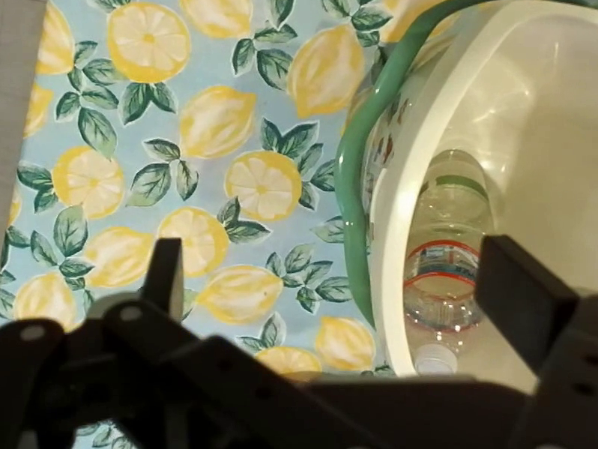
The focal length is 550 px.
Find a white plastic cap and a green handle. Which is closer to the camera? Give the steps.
White plastic cap: pixel (434, 360), depth ~ 38.5 cm
Green handle: pixel (348, 172), depth ~ 48.5 cm
Depths: 38.5 < 48.5
Closer to the camera: white plastic cap
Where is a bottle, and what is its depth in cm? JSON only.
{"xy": [438, 311], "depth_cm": 42.1}
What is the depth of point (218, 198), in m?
0.580
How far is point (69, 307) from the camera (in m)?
0.618
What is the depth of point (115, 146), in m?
0.564
